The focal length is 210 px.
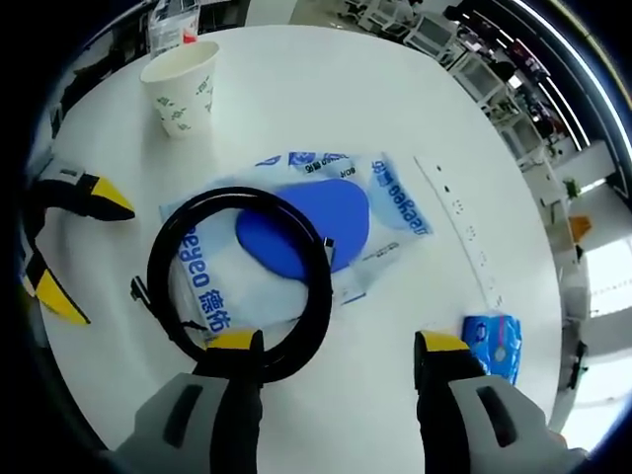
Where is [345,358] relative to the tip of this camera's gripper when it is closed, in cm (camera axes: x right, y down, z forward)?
(-0.4, 4.7, 3.0)

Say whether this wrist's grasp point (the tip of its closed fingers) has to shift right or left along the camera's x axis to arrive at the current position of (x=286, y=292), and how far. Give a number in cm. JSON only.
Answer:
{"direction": "left", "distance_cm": 4.7}

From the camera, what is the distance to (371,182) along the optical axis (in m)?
0.197

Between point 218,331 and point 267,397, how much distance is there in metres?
0.069

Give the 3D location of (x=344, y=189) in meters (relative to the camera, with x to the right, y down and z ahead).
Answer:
(0.006, -0.045, 0.182)

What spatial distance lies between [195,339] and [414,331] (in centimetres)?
19.7

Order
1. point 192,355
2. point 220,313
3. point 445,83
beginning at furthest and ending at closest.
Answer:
point 445,83, point 220,313, point 192,355

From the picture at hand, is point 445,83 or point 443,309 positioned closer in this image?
point 443,309

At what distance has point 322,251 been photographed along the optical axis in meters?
0.145

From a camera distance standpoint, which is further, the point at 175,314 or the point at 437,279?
the point at 437,279

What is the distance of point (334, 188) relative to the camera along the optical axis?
0.179 m

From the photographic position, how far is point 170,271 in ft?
0.363

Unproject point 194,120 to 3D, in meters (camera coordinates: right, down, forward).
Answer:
(-0.134, -0.111, 0.138)

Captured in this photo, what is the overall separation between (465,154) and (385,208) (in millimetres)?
282

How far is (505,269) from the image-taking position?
28.8cm

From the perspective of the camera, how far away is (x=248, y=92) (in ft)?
0.631

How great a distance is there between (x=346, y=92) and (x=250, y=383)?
1.090 feet

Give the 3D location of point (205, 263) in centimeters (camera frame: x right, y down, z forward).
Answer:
(-9.1, 1.6, 12.4)

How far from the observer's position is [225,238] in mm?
139

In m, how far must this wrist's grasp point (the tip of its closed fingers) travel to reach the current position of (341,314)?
0.041

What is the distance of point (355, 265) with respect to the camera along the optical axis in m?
0.162

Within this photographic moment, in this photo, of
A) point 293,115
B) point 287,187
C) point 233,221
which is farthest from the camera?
point 293,115

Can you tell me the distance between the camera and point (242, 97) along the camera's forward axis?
188 millimetres

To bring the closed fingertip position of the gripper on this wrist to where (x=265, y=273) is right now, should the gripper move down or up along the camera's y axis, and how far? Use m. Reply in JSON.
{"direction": "up", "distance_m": 0.031}

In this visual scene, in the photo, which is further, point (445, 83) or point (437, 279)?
point (445, 83)

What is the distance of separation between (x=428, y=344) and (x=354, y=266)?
8.9 centimetres

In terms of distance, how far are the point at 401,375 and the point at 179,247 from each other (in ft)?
0.738
